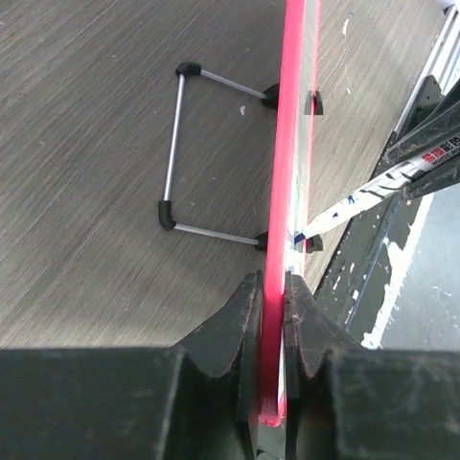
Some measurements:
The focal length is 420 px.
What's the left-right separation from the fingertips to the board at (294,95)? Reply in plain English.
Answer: Probably 0.9 centimeters to the right.
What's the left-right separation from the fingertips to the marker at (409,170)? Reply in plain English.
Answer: Probably 5.9 centimeters to the right.
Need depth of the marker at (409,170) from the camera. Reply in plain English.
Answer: Depth: 17.5 centimeters.
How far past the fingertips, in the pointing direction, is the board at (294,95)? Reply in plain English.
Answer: 3.6 centimeters or so.
